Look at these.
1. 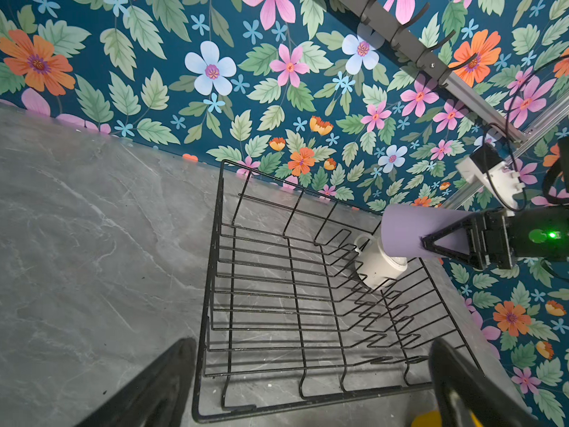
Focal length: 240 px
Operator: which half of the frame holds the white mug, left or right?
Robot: right
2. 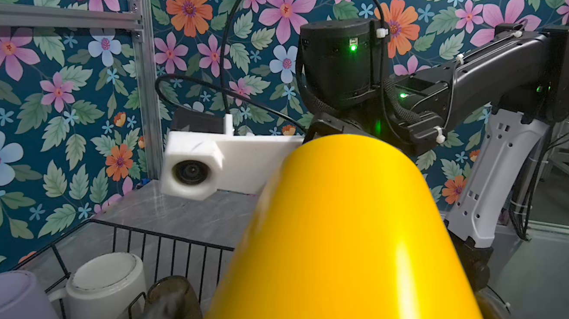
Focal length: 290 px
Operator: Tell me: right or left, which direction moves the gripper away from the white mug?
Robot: right
